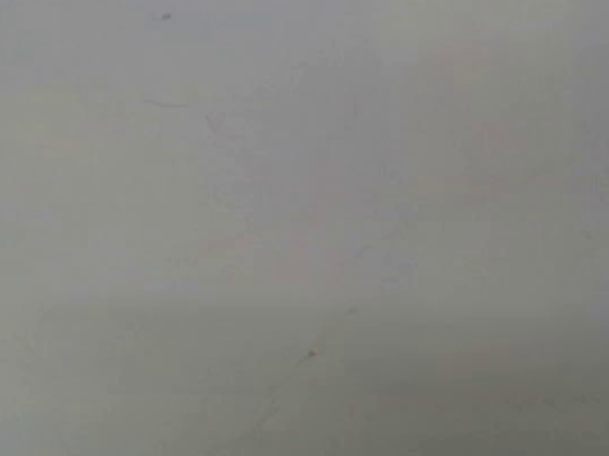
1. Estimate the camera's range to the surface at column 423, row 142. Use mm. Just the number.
210
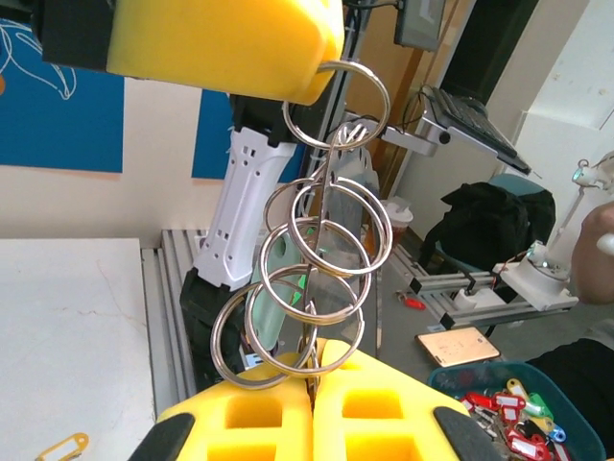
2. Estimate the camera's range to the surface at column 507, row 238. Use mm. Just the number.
1585
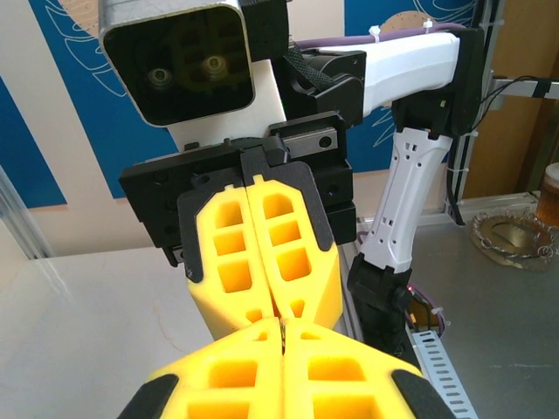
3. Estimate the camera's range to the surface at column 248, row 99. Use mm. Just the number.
126
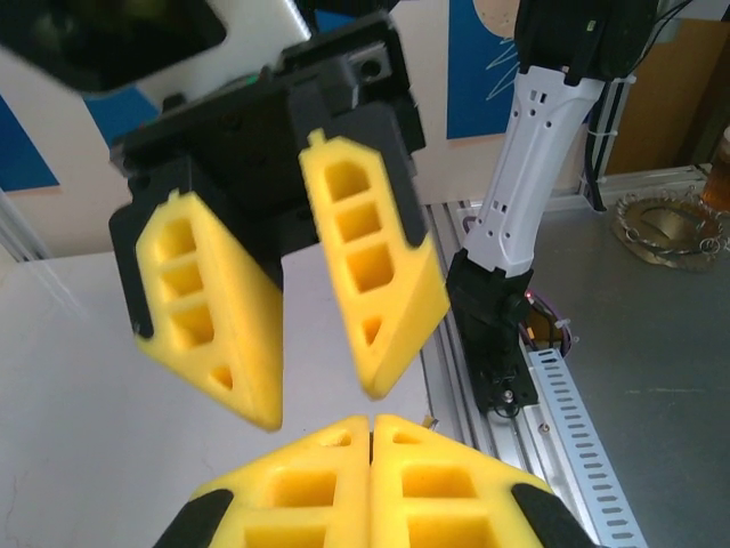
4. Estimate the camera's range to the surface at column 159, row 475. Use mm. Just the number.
502
